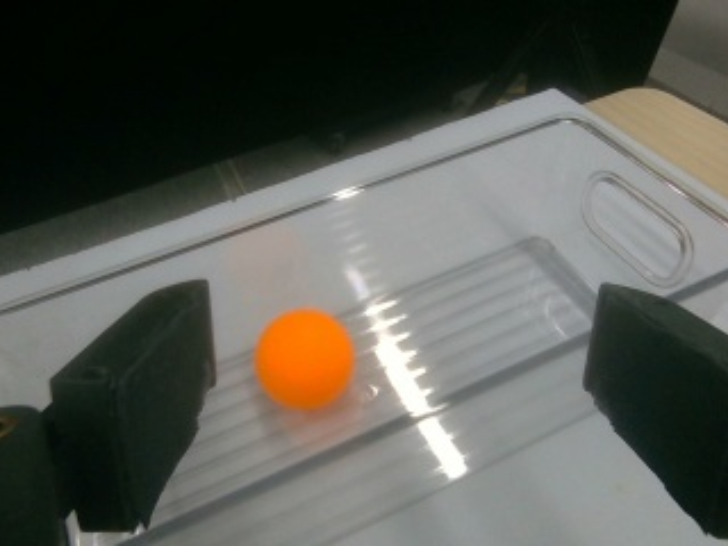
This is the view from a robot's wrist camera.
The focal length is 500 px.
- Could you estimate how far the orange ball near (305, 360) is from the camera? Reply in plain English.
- That's 18.6 cm.
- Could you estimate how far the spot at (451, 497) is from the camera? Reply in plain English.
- That's 18.5 cm.
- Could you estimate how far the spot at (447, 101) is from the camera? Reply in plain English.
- That's 160.0 cm.
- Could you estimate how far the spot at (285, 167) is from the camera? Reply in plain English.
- That's 140.6 cm.
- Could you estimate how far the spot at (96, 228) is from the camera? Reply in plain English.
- That's 128.3 cm.
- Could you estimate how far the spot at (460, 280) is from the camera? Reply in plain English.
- That's 25.2 cm.
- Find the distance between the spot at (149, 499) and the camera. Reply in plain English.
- It's 7.1 cm away.
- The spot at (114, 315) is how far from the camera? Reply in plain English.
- 18.5 cm.
